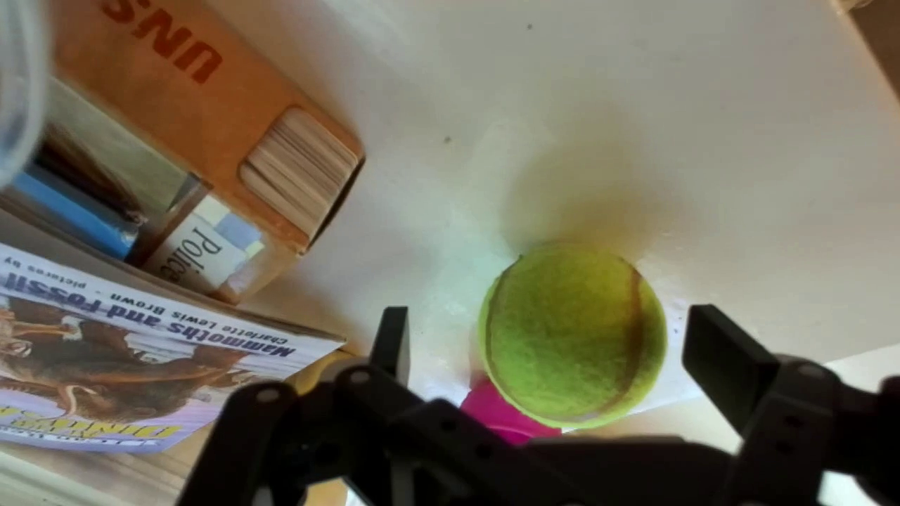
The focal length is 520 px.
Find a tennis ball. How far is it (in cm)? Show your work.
Pixel: (573, 320)
Endpoints: (479, 335), (665, 335)
Span in pixels = 665 - 479 = 186 px
Actual span ≈ 5.9 cm
Depth = focal length * actual span / span in pixels = 520 * 5.9 / 186 = 16.5 cm
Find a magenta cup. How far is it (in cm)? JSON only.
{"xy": [486, 406], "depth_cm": 24.9}
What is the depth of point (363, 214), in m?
0.209
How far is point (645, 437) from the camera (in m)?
0.098
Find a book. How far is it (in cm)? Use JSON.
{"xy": [192, 131], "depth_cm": 13.9}
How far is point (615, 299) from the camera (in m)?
0.158
